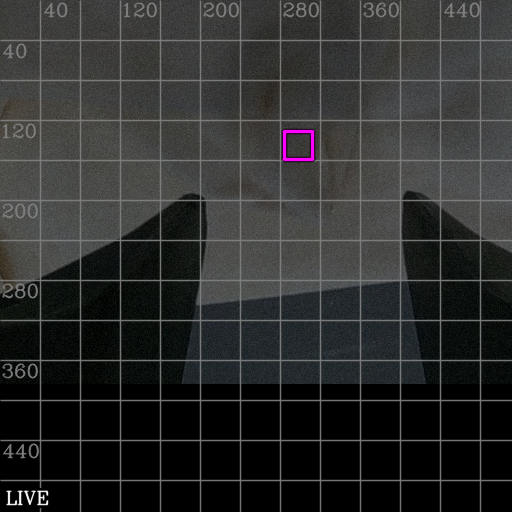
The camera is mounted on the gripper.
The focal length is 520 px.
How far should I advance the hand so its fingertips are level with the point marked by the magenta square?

About 2 cm.

